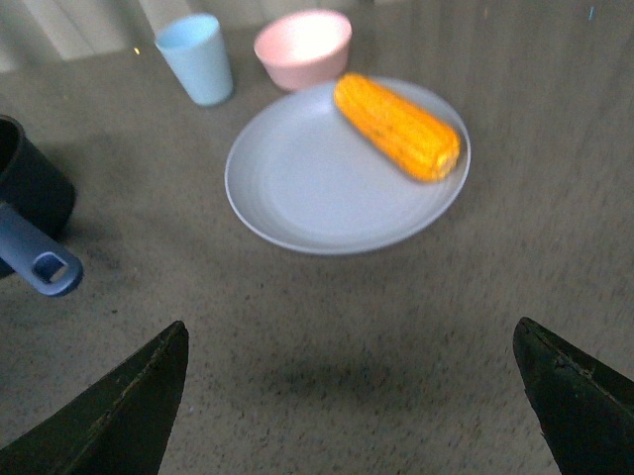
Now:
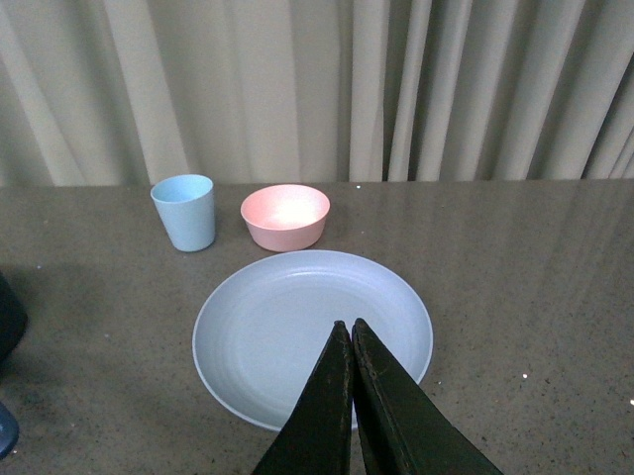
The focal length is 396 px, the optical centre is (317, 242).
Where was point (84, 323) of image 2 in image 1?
[125, 185]
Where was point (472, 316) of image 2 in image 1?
[516, 128]
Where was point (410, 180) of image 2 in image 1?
out of view
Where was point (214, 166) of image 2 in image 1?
[221, 10]
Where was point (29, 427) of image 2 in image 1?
[100, 274]
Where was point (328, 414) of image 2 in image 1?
on the gripper
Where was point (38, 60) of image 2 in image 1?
out of view
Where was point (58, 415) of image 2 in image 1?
[122, 263]
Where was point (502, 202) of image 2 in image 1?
out of view
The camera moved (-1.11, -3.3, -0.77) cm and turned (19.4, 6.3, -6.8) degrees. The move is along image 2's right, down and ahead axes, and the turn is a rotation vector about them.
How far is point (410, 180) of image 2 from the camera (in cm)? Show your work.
Match in image 1: out of view, so can't triangulate
Depth ≈ 71.0 cm
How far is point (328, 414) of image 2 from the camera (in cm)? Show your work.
Match in image 1: it moves with the camera, so can't triangulate
Depth ≈ 6.7 cm
